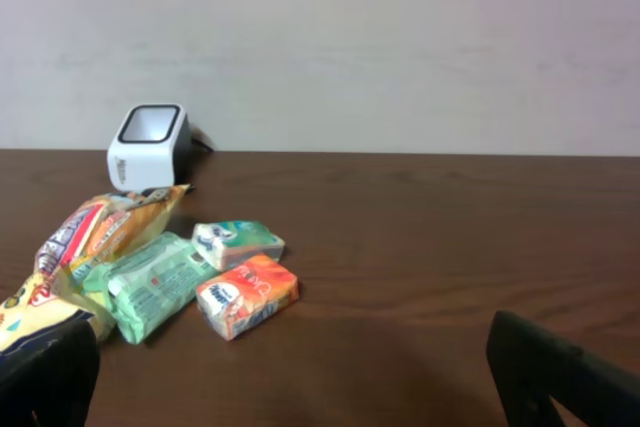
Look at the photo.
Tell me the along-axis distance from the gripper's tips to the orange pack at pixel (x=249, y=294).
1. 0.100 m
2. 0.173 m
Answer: 2
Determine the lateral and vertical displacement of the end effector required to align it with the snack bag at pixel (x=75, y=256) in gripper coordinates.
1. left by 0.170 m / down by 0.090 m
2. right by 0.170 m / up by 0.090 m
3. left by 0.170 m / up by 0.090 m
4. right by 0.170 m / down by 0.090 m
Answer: 1
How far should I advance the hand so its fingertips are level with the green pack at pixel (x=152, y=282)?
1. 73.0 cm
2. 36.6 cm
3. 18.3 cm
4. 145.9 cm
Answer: 3
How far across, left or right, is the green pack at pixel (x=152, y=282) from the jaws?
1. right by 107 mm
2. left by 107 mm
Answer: 2
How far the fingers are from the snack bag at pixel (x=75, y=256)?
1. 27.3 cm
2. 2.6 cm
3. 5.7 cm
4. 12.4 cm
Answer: 1
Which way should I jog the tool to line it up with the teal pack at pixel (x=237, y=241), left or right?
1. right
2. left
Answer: 2
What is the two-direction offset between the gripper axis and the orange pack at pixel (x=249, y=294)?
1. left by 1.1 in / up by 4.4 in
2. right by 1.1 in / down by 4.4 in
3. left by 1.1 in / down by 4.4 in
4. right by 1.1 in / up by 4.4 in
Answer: 3
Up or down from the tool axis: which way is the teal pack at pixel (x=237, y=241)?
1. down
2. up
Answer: 1
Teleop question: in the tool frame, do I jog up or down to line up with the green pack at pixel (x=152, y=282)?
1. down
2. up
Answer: 1
